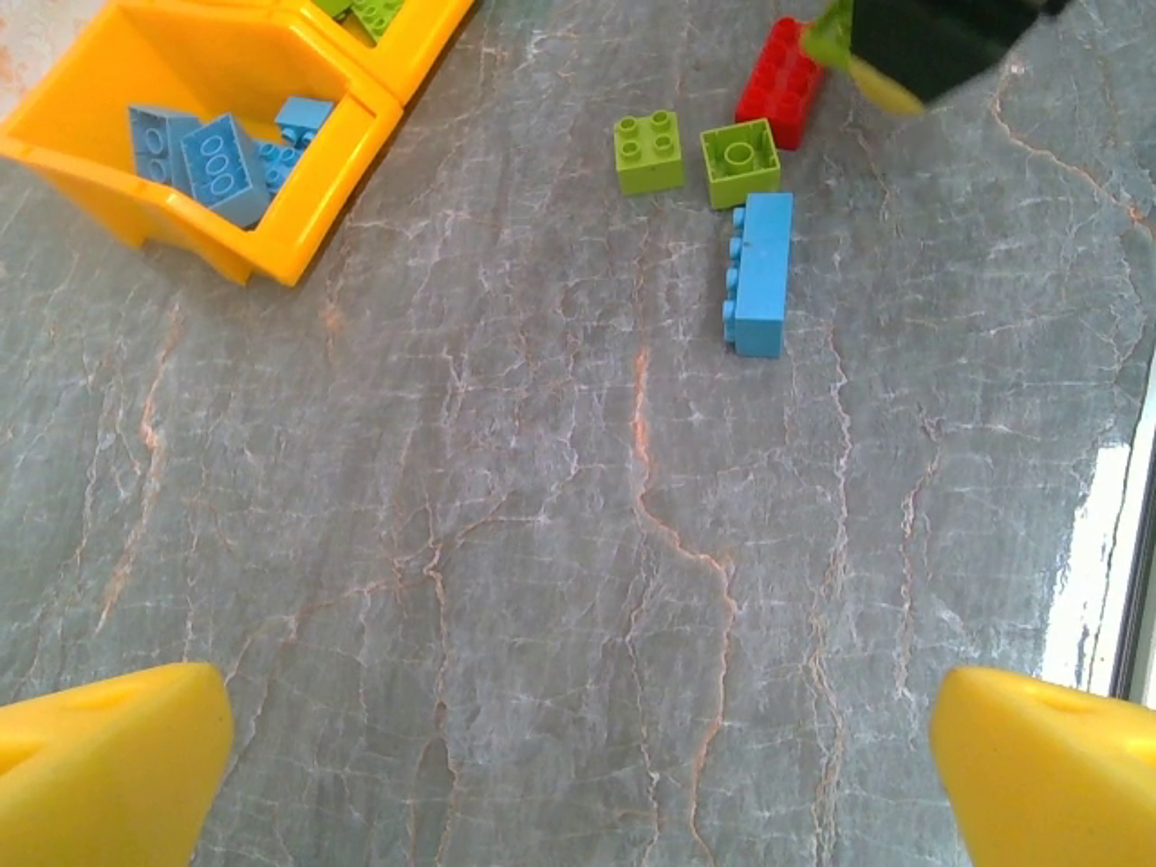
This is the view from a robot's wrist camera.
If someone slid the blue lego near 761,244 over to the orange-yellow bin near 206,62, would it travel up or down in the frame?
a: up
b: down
a
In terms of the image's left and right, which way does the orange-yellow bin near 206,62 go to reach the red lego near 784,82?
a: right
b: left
a
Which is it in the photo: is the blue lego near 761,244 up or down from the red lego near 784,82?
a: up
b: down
b
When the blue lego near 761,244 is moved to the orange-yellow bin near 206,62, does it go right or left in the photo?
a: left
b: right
a
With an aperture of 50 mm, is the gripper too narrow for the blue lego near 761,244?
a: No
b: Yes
a
